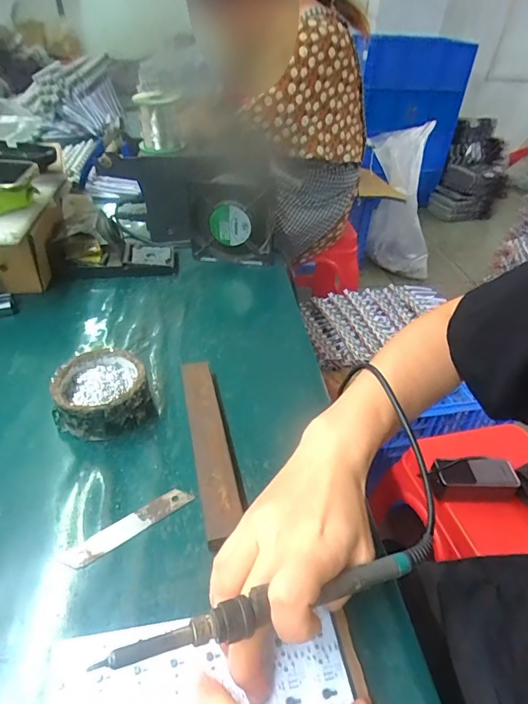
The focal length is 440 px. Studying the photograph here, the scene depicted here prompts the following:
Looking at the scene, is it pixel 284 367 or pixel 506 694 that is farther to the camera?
pixel 284 367

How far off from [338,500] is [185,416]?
7.98 inches

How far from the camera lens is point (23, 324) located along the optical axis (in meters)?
0.547

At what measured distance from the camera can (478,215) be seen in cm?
259.5

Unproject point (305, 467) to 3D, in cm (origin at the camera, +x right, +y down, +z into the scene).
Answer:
(2.8, 7.8, 30.2)

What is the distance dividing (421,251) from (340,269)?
93.5cm

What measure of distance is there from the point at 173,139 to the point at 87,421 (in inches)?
17.94

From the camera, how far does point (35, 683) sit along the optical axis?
0.262 meters

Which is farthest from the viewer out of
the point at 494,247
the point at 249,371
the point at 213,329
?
the point at 494,247

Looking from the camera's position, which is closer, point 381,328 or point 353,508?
point 353,508

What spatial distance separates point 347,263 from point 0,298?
1.069 m

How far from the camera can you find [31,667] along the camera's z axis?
268mm

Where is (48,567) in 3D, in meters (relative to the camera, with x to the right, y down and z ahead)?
(-0.153, 0.153, 0.314)

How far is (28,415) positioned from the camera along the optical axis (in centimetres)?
42.4

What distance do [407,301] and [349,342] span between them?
0.241 meters

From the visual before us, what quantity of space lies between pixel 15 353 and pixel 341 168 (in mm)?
952

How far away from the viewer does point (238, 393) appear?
1.503 feet

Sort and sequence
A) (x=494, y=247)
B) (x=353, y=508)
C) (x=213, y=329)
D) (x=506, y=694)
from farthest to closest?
(x=494, y=247), (x=213, y=329), (x=506, y=694), (x=353, y=508)

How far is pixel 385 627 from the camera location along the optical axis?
0.944 ft

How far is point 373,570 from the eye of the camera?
262 millimetres

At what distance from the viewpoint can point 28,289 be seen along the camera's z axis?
1.982 feet

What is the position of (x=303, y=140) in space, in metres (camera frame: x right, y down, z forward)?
(0.088, -0.478, 1.001)
